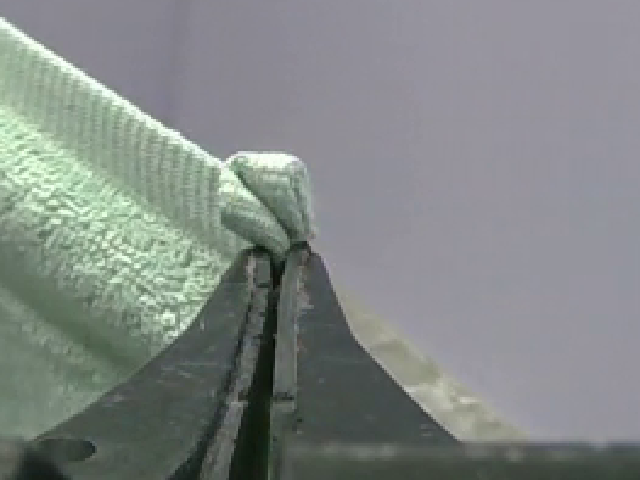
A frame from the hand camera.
Query: What depth would a depth sensor at the camera report for the point at column 558, row 25 (centimeters)? Reply in plain English.
Result: I'd say 71.0 centimetres.
Query: What distance separates the point at column 42, row 242 from the camera (centimeters)? Reply in plain English.
Result: The depth is 16.4 centimetres.
Query: i need the depth for the point at column 478, row 400
I need it in centimeters. Reply in plain English.
Result: Around 90.0 centimetres.
Query: Which sits further from the lens, the point at column 125, row 52 or the point at column 619, row 281? Reply in plain English.
Result: The point at column 125, row 52 is farther.
Query: Which of the point at column 176, row 54 and the point at column 594, row 64 is at the greater distance from the camera? Reply in plain English.
Result: The point at column 176, row 54, by depth.
Query: Next, the distance between the point at column 478, row 400 and the point at column 176, row 54. I need it in centimeters. Reply in plain English.
Result: About 51.5 centimetres apart.
Query: What distance is there between the point at column 619, row 281 and the point at column 594, row 64 (centimeters)? Reply in plain English.
Result: It's about 17.3 centimetres.
